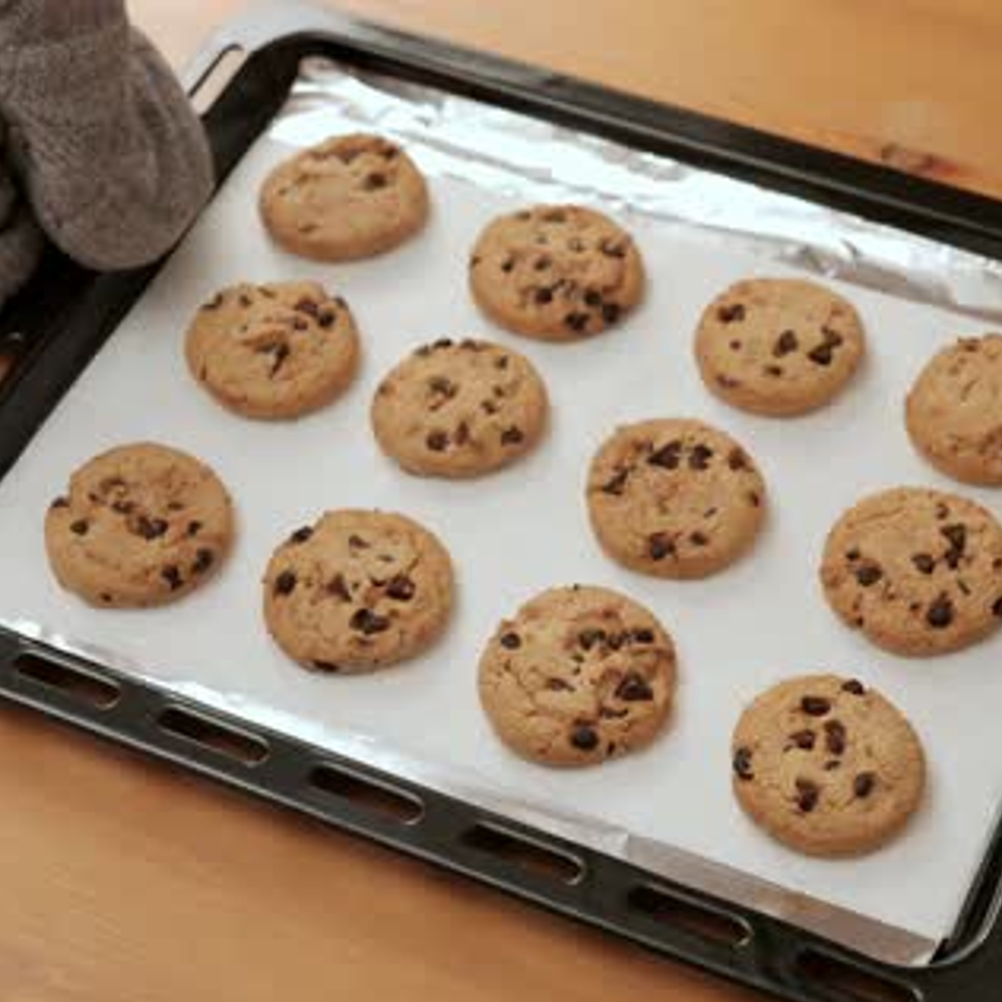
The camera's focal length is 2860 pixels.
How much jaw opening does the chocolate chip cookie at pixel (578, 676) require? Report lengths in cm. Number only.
7.1
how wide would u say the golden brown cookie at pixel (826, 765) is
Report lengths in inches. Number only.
2.7
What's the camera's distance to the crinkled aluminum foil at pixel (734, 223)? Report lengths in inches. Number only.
45.7
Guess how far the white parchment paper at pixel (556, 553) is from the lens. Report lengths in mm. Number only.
1077
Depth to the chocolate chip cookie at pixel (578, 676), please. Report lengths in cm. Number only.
102.3
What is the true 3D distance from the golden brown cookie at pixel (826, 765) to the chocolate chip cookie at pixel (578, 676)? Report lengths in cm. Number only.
9.5
